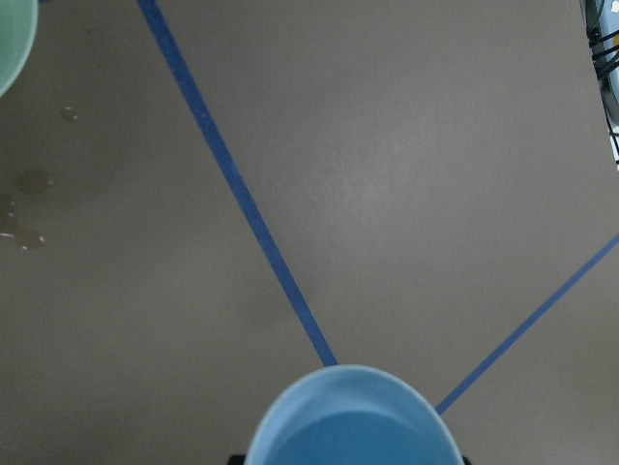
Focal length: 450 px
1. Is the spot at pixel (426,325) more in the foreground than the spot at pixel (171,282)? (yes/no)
No
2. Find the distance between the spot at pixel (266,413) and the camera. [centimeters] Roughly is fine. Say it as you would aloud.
Thirty centimetres
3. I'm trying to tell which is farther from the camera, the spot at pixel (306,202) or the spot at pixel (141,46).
The spot at pixel (306,202)
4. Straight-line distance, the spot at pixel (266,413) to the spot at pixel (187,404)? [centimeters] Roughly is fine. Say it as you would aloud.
Six centimetres
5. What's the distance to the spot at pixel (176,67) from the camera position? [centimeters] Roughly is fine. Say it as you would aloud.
Twenty-six centimetres
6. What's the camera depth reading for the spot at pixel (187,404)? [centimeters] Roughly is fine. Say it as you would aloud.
Twenty-eight centimetres
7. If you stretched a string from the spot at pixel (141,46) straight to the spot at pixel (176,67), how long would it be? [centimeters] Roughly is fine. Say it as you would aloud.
Two centimetres
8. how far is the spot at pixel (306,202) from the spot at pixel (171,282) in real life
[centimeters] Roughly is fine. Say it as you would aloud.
Ten centimetres
